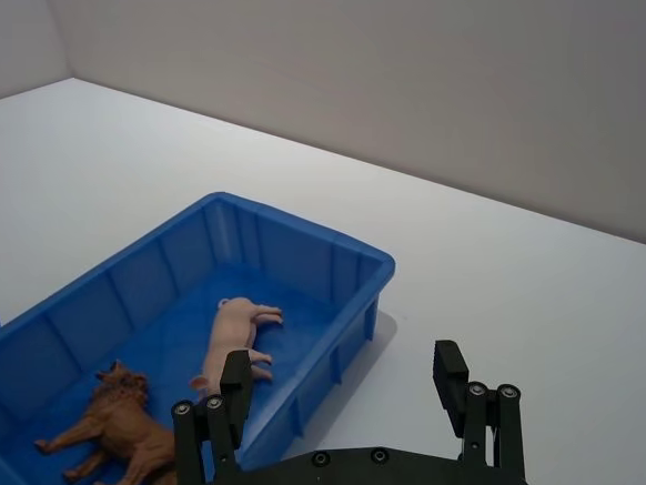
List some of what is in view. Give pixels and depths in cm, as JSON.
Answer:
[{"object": "box", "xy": [305, 258], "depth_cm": 35.4}]

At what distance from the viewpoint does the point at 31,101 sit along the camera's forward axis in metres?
0.739

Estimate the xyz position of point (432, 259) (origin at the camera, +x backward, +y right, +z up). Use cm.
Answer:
(-41.7, 10.5, -1.6)

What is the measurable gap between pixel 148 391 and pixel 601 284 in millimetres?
388

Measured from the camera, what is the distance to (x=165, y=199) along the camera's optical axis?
50.7 centimetres

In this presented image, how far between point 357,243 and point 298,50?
0.329m

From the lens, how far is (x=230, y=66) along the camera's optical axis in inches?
24.21

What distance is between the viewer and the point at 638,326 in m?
0.348

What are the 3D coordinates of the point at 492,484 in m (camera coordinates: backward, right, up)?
(-0.102, 0.040, -0.058)

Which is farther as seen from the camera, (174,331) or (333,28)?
(333,28)

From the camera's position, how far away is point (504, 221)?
46.2cm

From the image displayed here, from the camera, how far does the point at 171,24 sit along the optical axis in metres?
0.633

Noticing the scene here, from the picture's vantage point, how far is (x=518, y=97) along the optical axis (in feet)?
1.416

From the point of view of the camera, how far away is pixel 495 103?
44.8 centimetres

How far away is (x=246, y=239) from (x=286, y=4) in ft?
1.015

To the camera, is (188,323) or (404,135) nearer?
(188,323)

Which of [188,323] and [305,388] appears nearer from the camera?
[305,388]

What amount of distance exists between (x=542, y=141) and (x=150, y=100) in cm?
60.9
